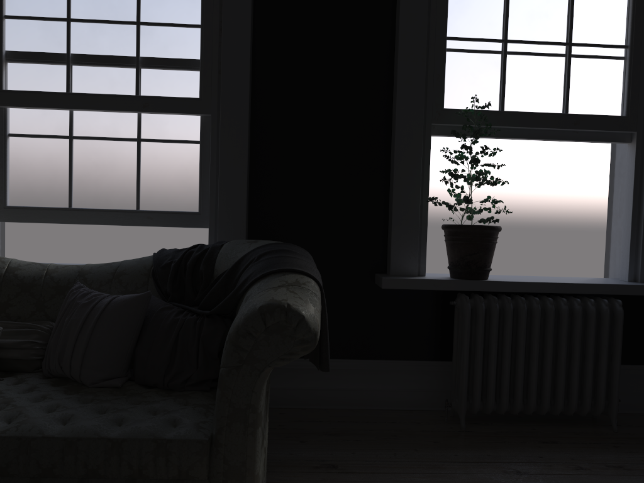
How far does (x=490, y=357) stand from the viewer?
3.42m

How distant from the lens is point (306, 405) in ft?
12.2

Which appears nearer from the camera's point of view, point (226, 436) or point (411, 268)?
point (226, 436)

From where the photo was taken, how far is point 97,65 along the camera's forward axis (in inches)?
138

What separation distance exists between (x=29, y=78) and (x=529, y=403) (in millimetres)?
3711

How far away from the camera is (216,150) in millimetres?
3549

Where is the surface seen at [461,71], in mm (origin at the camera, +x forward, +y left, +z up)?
(3611, -906, 1174)

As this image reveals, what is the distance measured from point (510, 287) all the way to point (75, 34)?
314 cm

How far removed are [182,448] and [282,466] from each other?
35.5 inches

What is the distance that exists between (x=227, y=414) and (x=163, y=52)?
2452 mm

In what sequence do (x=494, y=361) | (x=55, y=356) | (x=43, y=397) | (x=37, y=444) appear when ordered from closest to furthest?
1. (x=37, y=444)
2. (x=43, y=397)
3. (x=55, y=356)
4. (x=494, y=361)

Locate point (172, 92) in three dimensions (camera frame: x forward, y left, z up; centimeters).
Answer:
(353, 95, 102)

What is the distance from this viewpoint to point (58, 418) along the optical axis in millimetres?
2170

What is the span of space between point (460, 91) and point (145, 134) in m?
2.06

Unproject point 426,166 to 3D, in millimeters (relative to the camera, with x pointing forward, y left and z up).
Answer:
(3606, -677, 554)

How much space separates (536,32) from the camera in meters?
3.62

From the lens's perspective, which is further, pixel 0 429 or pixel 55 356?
pixel 55 356

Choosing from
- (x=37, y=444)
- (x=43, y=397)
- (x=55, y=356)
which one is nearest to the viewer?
(x=37, y=444)

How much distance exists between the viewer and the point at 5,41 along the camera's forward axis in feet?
11.4

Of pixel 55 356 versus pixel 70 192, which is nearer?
pixel 55 356

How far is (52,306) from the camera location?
2.95 meters

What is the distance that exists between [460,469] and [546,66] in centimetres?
256

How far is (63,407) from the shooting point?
228cm
